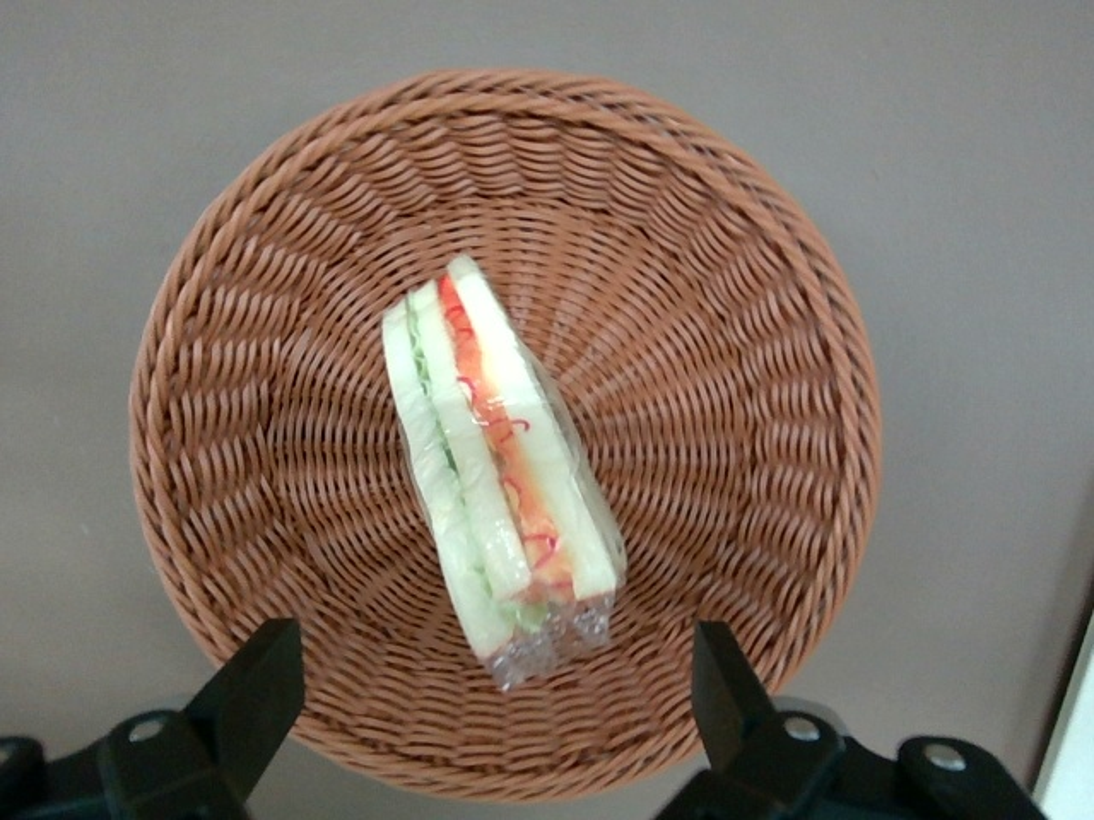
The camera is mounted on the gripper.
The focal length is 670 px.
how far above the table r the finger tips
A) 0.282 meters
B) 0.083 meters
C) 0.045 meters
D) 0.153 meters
D
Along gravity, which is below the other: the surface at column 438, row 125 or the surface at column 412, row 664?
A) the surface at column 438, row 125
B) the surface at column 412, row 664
B
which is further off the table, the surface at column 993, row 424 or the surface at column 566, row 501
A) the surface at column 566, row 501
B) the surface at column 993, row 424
A
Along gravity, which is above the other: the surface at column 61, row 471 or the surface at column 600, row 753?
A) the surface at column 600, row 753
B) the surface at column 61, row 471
A
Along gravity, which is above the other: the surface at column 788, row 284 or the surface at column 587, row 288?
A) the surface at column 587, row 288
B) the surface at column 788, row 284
B
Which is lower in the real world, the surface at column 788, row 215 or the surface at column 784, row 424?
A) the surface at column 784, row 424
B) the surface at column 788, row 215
A
